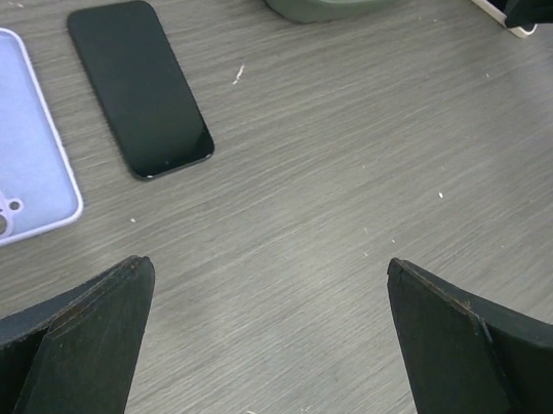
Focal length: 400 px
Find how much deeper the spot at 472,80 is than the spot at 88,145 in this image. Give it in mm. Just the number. 157
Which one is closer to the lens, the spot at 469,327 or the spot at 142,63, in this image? spot at 469,327
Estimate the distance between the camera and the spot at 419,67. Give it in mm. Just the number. 442
